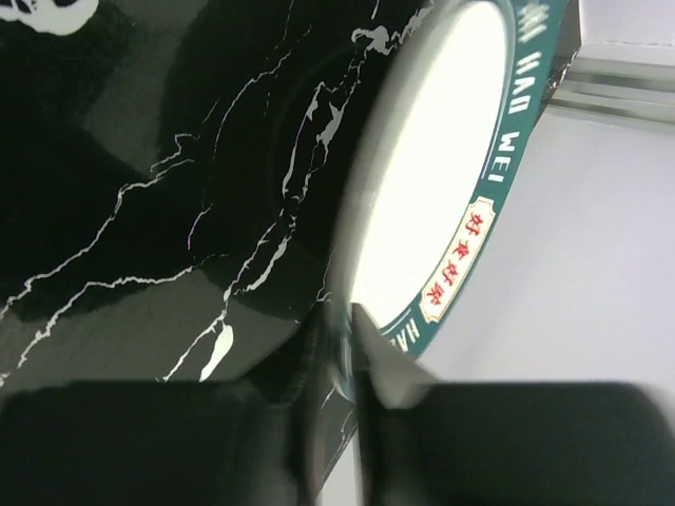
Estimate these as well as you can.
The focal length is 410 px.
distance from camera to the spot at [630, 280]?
25.1 cm
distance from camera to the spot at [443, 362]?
29.1 cm
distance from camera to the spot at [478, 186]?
22.7 cm
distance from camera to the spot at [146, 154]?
11.9 cm
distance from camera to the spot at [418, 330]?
23.0 cm
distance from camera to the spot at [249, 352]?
18.2 cm
